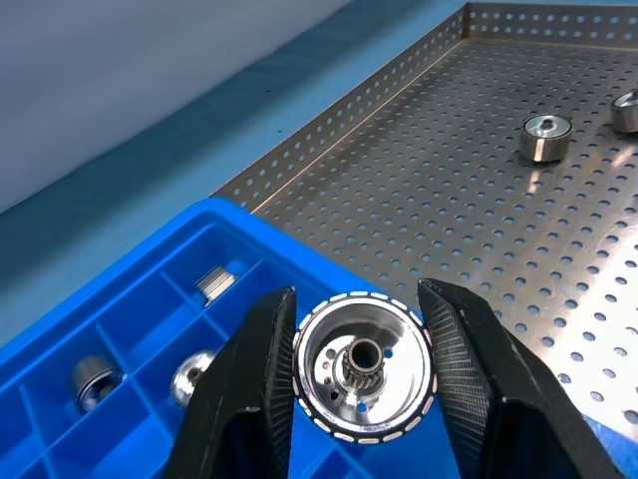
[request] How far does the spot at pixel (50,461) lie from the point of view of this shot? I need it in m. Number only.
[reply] 0.20
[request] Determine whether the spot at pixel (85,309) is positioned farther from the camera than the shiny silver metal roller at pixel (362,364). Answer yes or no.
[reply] Yes
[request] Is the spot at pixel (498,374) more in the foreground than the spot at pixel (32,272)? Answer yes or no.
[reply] Yes
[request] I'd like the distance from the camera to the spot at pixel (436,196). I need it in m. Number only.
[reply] 0.32
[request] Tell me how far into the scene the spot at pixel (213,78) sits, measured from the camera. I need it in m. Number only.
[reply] 0.52
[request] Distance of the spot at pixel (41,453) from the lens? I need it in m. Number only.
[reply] 0.20
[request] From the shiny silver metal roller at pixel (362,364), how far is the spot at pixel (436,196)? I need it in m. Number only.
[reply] 0.25
